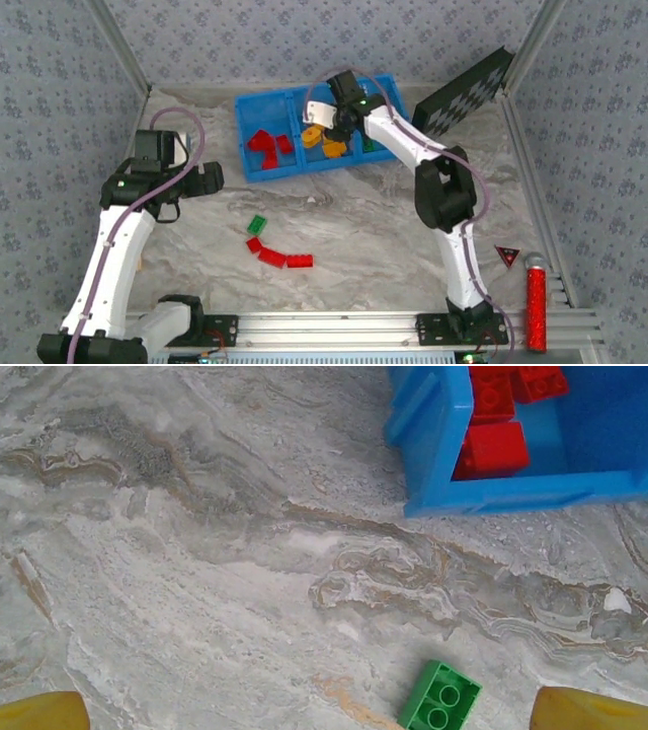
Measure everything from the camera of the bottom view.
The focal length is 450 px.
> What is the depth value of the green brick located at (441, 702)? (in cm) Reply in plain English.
Around 28 cm.
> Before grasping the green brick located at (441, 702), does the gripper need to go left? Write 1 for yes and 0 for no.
0
